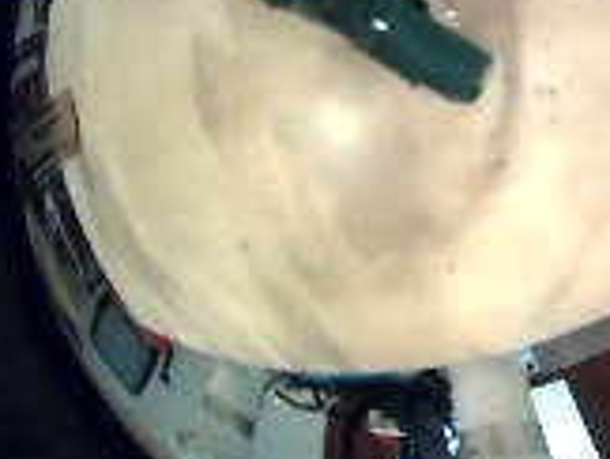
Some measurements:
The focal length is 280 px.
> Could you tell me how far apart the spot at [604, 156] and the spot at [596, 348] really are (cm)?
159.7 cm
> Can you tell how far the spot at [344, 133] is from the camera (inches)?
7.6 in
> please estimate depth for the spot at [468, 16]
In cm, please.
11.4 cm
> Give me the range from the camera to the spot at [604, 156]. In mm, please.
117 mm
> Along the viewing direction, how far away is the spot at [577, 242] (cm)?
16.7 cm
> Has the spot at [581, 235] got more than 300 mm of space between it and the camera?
no
